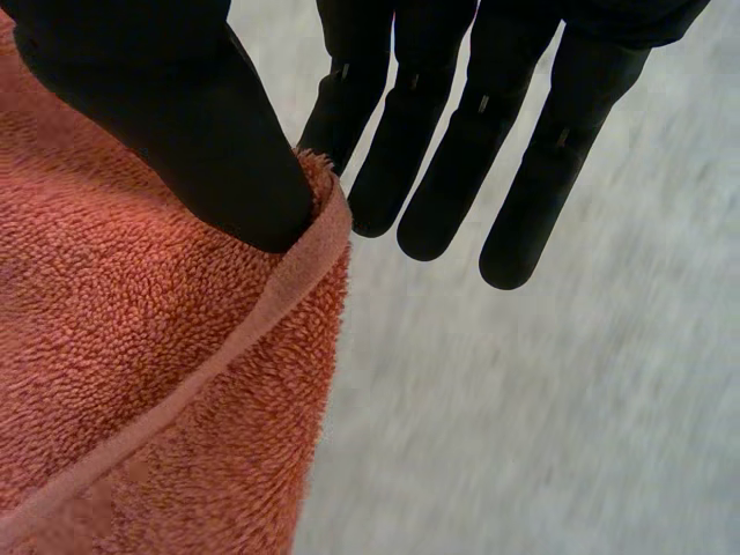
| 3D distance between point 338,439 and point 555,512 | 255 mm |
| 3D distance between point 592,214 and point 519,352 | 170 mm |
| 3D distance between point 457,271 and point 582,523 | 317 mm |
